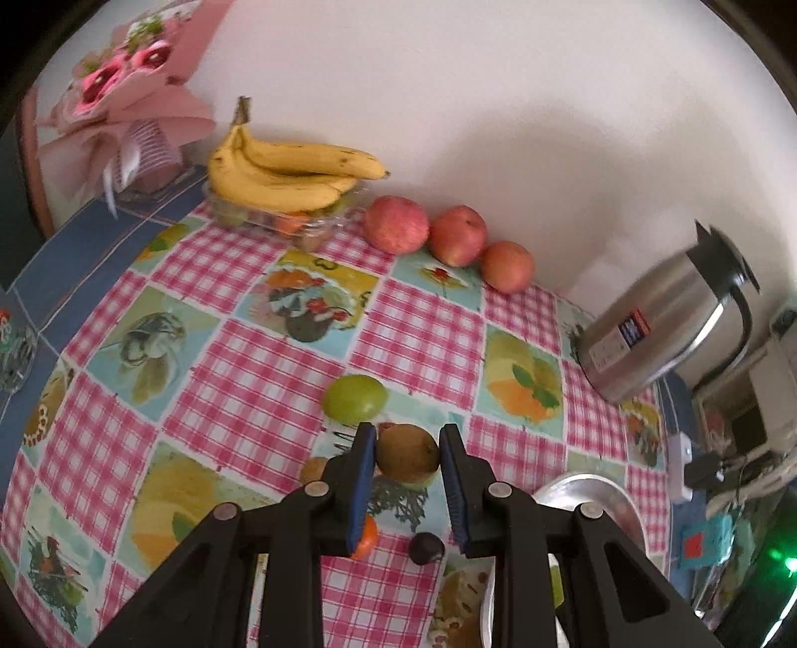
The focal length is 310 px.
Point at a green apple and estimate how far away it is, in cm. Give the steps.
Pixel: (355, 398)
Edge pixels: (325, 390), (382, 410)
Apparent size = sqrt((382 - 325)**2 + (410 - 390)**2) = 60 px
True size ~ 4.6 cm
Distance = focal length * true size / apparent size = 310 * 4.6 / 60 = 23.8 cm
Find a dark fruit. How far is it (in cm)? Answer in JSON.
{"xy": [427, 547], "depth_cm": 18.9}
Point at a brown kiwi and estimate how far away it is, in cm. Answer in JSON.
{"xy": [407, 452], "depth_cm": 11.4}
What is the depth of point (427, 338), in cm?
31.2
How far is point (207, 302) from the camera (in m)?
0.257
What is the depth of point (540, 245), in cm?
39.9
